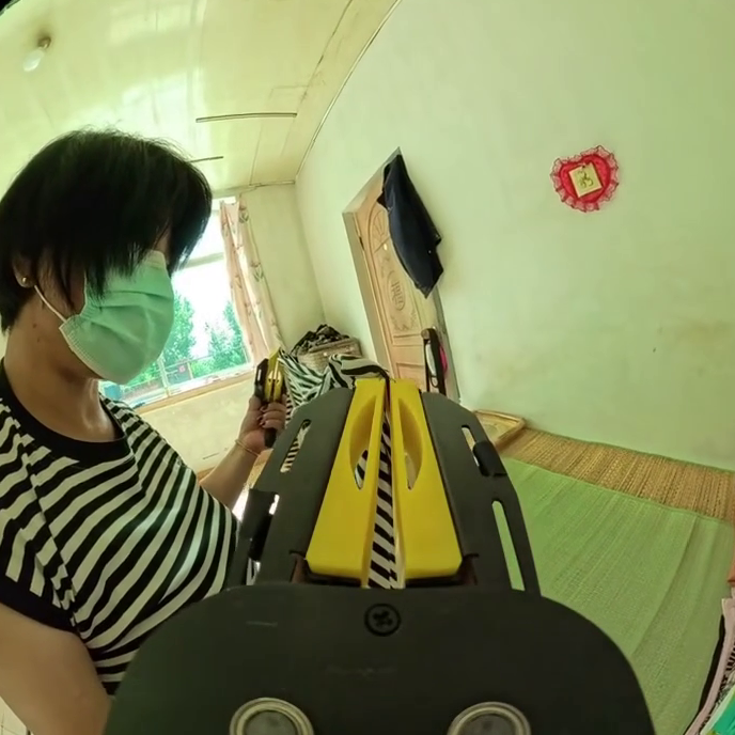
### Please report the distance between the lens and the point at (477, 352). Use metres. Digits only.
1.812

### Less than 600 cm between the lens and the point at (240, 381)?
yes

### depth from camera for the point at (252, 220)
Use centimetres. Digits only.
355.0

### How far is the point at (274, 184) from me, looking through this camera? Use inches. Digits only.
140.7

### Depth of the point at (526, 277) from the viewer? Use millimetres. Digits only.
1324

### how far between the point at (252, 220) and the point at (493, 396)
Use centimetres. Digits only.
361.0

